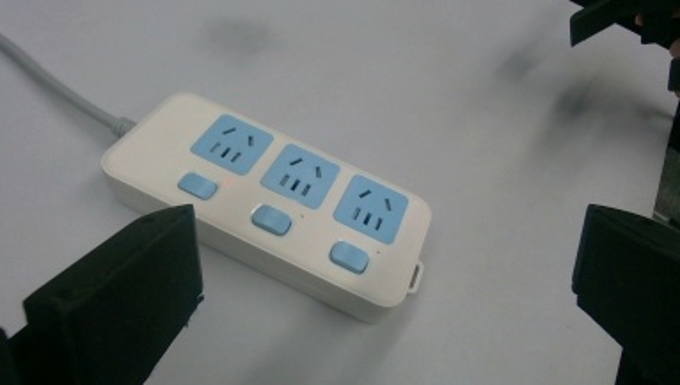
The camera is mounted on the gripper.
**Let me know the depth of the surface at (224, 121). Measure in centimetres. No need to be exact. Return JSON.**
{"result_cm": 22}

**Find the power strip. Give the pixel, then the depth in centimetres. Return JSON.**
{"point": [268, 199], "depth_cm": 20}

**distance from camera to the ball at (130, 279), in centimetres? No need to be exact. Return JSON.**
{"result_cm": null}

